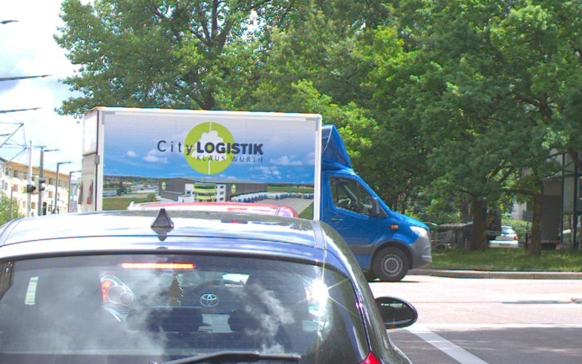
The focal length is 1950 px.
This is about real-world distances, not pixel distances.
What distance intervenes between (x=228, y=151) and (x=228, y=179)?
20.8 inches

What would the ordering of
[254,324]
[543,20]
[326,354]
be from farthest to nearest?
1. [543,20]
2. [254,324]
3. [326,354]

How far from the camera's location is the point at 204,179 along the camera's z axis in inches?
1489

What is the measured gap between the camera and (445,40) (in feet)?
216

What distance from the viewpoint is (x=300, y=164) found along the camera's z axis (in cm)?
3819

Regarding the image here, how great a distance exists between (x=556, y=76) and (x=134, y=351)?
51.2 m

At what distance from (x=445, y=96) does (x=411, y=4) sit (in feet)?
26.9

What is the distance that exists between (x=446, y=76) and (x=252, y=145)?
82.3 feet

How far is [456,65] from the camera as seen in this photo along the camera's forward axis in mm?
63627

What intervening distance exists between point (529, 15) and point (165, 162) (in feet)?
68.8

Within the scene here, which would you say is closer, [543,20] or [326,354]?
[326,354]

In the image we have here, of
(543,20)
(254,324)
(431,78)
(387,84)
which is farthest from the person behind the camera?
(387,84)

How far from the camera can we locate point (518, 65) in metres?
62.9

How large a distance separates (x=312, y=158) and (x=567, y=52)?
26.0 meters

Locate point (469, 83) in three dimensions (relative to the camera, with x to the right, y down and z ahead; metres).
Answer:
(5.12, -2.80, 55.96)

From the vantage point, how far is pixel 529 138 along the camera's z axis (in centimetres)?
5657

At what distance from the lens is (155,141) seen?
37603 millimetres

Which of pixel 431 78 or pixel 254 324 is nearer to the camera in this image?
pixel 254 324

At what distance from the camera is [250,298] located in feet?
20.4

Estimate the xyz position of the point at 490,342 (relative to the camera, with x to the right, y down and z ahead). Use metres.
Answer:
(2.12, 1.69, 20.72)

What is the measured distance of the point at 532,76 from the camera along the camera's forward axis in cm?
5865

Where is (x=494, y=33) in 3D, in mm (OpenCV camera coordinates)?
(6099, -4400, 58632)
